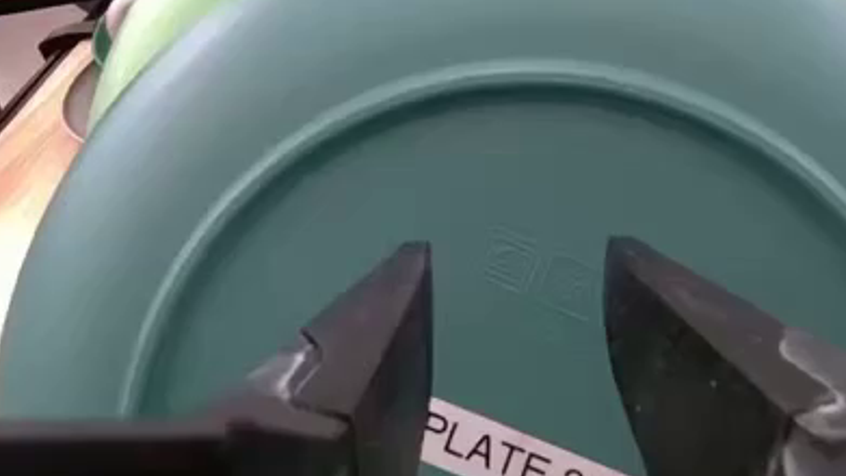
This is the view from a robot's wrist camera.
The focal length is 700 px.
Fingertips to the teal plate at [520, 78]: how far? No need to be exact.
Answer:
The gap is 3 cm.
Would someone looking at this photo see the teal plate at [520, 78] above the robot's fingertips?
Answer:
Yes.
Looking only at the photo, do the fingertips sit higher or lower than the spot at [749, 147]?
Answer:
In the photo, the fingertips appear lower than the spot at [749, 147].
